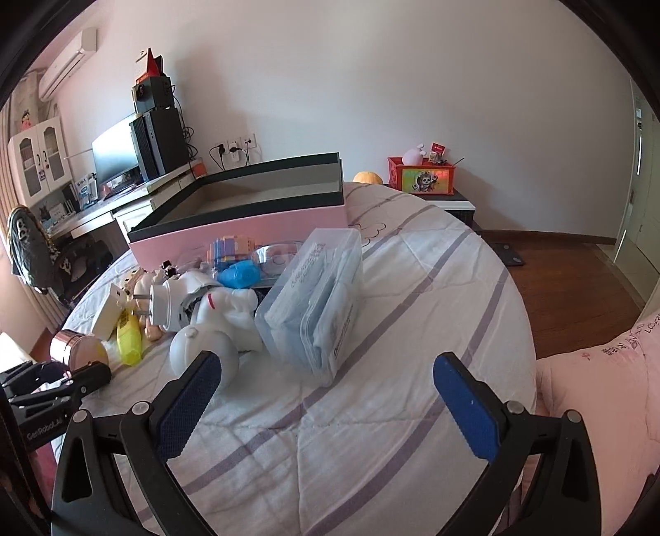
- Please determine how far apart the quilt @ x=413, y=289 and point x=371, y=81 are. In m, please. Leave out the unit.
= 1.351
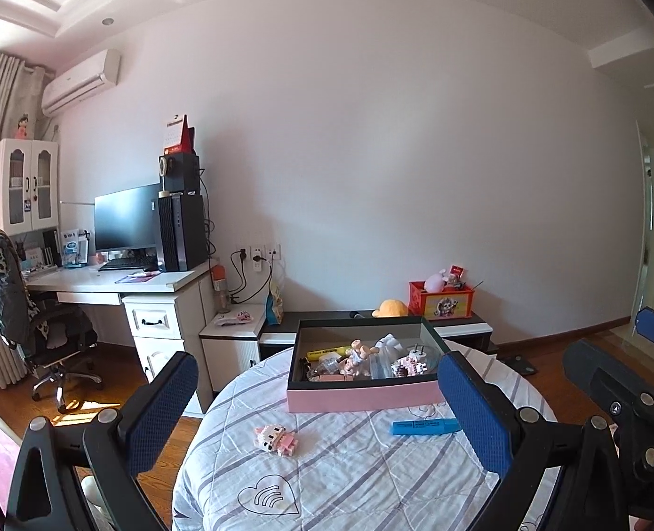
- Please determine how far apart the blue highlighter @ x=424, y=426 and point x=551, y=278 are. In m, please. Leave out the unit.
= 1.992
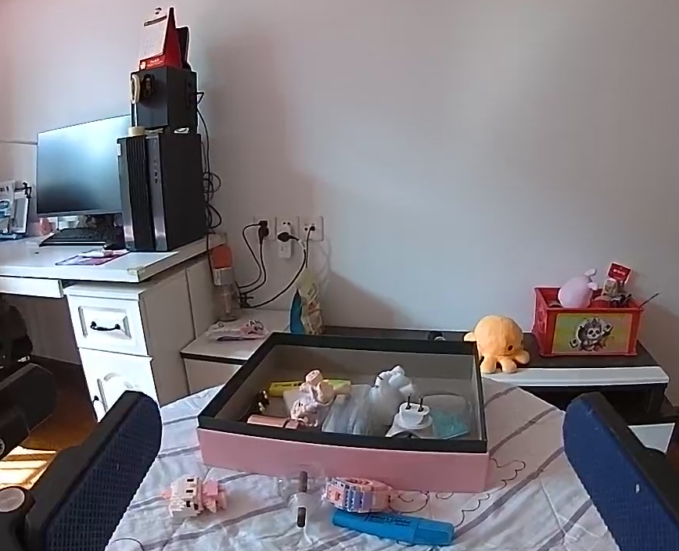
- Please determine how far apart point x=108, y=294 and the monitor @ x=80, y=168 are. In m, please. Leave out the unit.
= 0.687
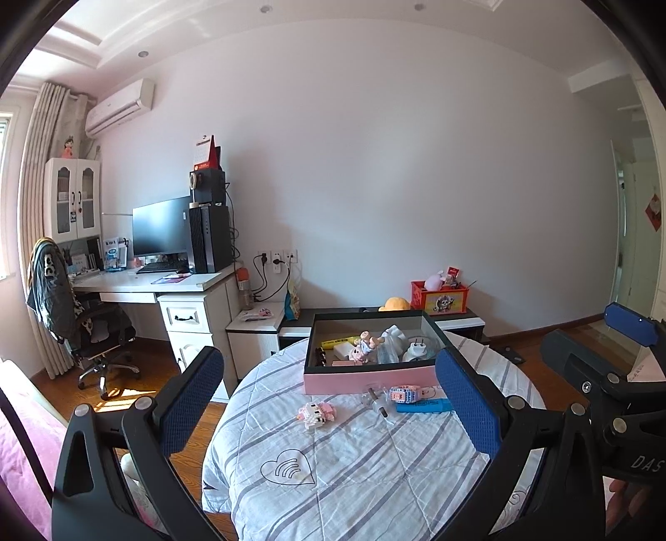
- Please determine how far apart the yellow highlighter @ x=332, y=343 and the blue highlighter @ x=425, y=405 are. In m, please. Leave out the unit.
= 0.266
